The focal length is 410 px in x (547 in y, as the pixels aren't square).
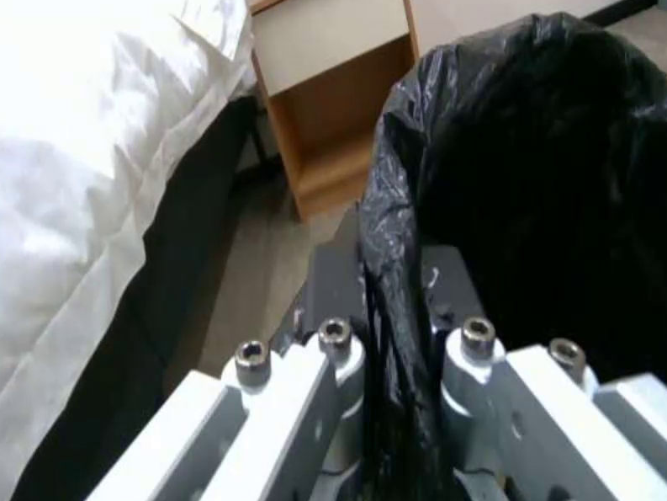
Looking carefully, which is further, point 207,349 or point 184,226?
point 207,349

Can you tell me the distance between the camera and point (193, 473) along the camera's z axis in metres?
0.072

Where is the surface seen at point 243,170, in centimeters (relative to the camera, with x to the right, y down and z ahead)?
(-33.3, -22.3, 151.0)

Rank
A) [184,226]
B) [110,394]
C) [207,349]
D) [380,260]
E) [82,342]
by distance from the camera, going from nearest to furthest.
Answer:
[380,260], [82,342], [110,394], [184,226], [207,349]

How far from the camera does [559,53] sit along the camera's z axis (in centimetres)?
15.8

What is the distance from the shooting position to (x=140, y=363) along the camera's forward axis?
1.633 feet

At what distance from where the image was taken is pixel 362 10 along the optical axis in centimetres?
95.8

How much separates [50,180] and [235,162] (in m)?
0.710

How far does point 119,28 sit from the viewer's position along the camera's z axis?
0.533 metres

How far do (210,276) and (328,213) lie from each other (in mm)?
356

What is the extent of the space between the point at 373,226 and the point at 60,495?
36.6cm

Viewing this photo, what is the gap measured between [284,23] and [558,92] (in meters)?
0.903

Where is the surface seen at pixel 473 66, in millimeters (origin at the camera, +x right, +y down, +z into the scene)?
(50, -50, 144)

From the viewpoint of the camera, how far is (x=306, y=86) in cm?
134.7

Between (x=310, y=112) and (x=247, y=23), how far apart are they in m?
0.570

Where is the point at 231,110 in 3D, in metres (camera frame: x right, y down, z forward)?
(-0.268, -0.276, 1.070)

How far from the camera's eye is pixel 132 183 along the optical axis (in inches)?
17.38

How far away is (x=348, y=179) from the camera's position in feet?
3.740

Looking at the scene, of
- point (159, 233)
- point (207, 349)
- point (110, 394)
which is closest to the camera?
point (110, 394)

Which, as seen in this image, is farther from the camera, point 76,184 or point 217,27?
point 217,27

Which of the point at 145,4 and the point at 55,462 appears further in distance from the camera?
the point at 145,4

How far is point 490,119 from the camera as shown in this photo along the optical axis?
0.157 meters

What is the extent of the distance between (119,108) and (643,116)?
488 mm
